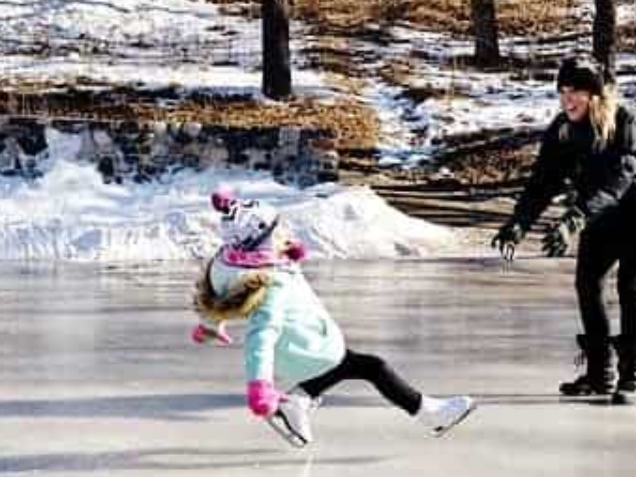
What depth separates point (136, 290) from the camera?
35.1 ft

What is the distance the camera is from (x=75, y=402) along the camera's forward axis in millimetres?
6083

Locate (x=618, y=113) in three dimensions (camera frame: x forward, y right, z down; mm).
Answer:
(6129, 1237, -514)

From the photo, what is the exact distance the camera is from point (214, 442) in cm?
535

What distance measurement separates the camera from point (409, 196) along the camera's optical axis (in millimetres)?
19070

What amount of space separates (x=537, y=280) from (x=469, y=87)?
14509 millimetres

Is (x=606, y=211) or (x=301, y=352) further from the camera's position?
(x=606, y=211)

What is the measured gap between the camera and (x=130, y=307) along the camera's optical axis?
31.5 ft

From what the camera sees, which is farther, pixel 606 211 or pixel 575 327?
pixel 575 327

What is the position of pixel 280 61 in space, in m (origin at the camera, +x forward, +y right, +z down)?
(23.08, -0.58, -2.73)

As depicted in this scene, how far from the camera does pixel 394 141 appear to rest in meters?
22.8

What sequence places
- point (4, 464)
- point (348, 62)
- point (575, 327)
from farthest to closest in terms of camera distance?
point (348, 62) → point (575, 327) → point (4, 464)

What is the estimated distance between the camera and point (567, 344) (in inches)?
316

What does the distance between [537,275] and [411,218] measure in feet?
11.0

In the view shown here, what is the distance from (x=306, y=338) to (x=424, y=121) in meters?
18.8

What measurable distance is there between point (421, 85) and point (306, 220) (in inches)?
474

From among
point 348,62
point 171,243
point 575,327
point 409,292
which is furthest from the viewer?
point 348,62

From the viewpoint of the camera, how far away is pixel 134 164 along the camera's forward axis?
16.4 m

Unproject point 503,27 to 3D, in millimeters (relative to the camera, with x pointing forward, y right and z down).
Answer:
(32323, 4026, -4571)

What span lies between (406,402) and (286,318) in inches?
23.4

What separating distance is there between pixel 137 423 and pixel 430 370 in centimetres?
177

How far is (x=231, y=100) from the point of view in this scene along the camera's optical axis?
74.2 ft

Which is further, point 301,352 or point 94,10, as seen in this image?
point 94,10
